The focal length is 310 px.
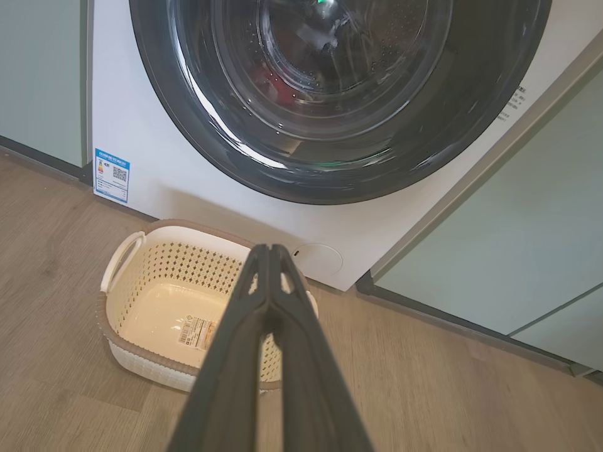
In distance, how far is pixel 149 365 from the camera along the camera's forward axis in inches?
14.34

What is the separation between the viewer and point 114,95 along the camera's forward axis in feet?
1.510

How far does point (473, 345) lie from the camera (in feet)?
2.856

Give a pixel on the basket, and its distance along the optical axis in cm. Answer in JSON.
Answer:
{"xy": [154, 307], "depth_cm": 53.3}

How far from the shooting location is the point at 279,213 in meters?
0.592

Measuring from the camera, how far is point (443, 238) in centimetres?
60.3

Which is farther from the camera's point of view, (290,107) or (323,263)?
(323,263)

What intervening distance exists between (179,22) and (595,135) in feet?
1.951

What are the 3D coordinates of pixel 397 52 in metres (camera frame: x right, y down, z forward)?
(0.124, -0.226, 0.398)

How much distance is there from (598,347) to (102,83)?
1.281 meters

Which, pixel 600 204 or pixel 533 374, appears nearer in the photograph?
pixel 600 204

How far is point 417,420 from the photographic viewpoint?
63.4 centimetres

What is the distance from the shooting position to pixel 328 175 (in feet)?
1.562

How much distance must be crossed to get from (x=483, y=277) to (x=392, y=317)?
233mm

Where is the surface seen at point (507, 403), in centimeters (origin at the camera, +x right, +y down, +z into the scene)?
(50.6, 43.7, 78.1)

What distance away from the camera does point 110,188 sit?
599mm

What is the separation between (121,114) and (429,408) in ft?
2.711

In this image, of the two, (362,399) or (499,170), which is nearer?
(499,170)
